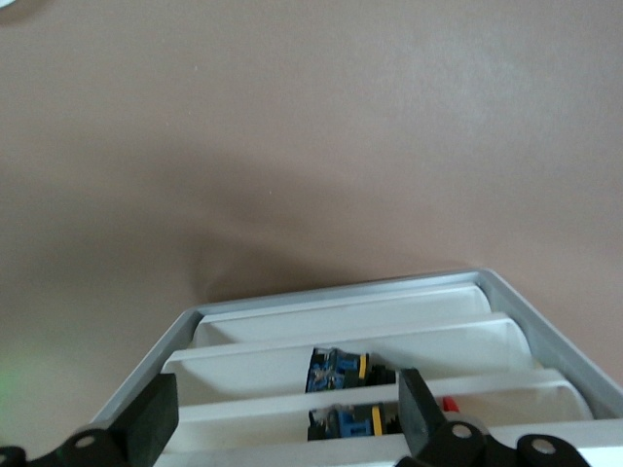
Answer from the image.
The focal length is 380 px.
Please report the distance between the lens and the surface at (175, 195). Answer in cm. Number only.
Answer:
33.9
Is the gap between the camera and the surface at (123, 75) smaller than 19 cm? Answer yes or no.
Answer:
No
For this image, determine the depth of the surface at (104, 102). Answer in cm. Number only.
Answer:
31.9
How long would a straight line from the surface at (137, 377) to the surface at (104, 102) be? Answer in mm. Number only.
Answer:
227
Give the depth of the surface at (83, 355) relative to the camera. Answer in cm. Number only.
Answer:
40.2
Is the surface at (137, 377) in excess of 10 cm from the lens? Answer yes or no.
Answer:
Yes
